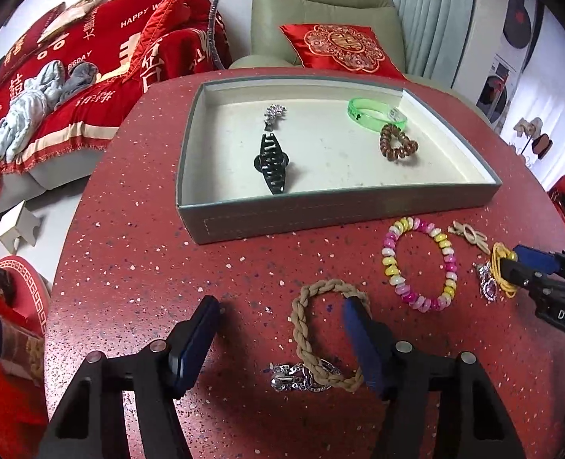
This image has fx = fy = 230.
Give me the depth of the grey tray located at (339, 211). (in meters) Reply in plain English.
The range from the camera to the grey tray located at (339, 211) is 0.144 m.

Between the silver hairpin located at (274, 114) and the silver clip located at (297, 377), what's the distance, in meters? Reply in plain English.
From the silver hairpin located at (274, 114) to the silver clip located at (297, 377) it is 0.236 m.

What is the depth value of the silver hairpin located at (274, 114), in meters? Reply in plain English.
The silver hairpin located at (274, 114) is at a depth of 0.230 m.

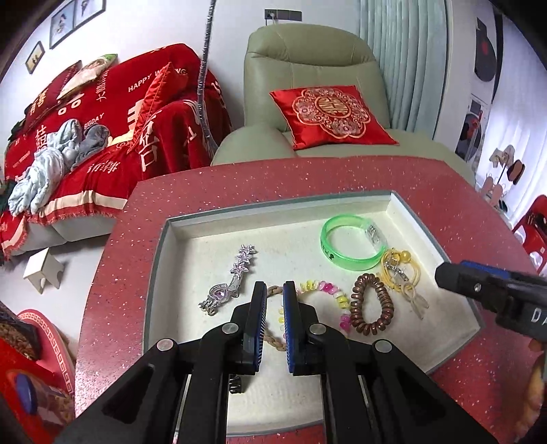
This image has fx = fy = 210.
Give me the depth of the pale green armchair located at (308, 58). (in meters) Reply in plain English.
The range from the camera to the pale green armchair located at (308, 58) is 0.770 m.

Between the silver star clip located at (236, 278) and the shallow cream-lined tray located at (274, 219), what's the distance, in meters? Reply in plain English.
From the silver star clip located at (236, 278) to the shallow cream-lined tray located at (274, 219) it is 0.086 m.

What is the depth value of the silver star clip located at (236, 278), in meters? Reply in plain English.
The silver star clip located at (236, 278) is at a depth of 0.196 m.

